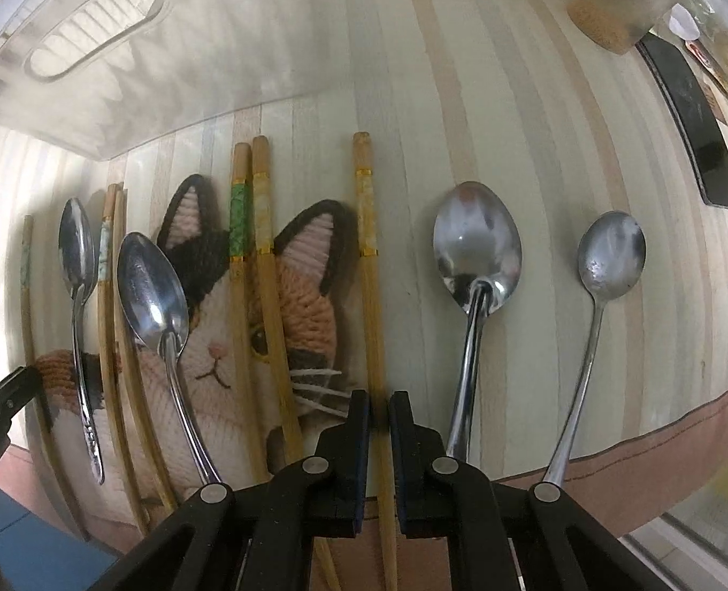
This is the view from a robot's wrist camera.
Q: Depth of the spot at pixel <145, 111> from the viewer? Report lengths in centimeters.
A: 12.5 centimeters
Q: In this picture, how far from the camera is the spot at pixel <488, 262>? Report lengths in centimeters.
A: 11.3 centimeters
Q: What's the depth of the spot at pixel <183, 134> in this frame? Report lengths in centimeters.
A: 12.2 centimeters
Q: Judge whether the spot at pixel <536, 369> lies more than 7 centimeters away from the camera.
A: yep
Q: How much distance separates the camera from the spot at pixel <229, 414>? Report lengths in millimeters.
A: 117 millimeters
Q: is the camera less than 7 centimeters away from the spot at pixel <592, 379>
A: nope
